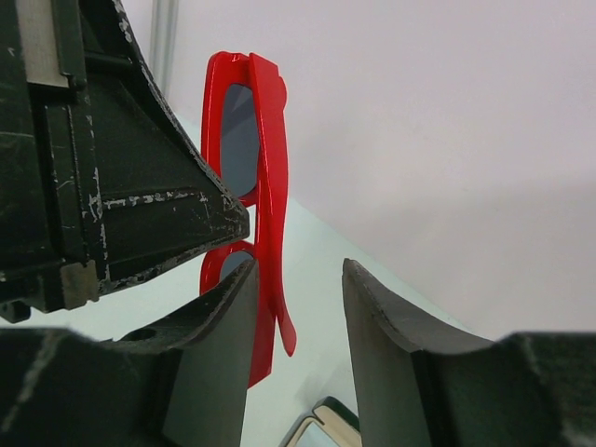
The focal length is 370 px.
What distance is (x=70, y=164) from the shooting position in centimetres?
10.6

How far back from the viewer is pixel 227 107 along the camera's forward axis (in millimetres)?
166

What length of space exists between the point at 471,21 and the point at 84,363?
19.15 inches

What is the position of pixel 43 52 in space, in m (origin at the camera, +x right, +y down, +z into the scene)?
(-0.067, -0.045, 0.093)

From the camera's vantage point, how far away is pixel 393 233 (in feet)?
1.931

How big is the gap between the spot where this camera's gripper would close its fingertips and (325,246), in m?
0.492

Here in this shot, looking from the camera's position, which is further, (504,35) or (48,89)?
(504,35)

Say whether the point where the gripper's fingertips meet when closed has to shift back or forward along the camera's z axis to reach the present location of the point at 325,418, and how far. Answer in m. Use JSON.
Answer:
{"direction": "forward", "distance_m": 0.279}

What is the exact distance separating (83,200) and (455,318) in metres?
0.610

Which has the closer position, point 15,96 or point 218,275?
point 15,96

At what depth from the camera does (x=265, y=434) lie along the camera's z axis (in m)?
0.432

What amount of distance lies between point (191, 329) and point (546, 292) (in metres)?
0.558

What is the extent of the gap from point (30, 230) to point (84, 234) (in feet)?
0.061

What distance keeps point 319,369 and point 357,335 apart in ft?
1.415

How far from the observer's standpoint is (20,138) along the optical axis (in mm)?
89

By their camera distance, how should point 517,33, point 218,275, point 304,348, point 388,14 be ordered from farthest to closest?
point 304,348 > point 388,14 > point 517,33 > point 218,275

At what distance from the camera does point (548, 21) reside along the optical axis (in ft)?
1.208

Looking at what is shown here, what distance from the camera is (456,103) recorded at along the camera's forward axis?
449 mm

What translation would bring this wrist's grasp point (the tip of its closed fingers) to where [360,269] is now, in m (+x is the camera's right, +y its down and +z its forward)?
(0.022, -0.001, -0.019)

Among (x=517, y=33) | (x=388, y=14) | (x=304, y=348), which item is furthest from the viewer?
(x=304, y=348)

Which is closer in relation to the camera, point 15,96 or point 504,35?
point 15,96

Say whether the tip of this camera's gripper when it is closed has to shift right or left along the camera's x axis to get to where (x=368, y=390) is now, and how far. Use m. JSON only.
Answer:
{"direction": "right", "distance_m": 0.018}

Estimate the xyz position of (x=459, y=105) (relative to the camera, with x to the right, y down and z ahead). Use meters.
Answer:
(0.195, -0.149, 0.448)

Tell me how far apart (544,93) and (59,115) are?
0.461m

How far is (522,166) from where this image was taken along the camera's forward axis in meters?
0.440

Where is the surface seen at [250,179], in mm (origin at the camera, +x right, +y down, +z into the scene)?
(-26, -23, 181)

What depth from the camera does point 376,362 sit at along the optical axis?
7.7 centimetres
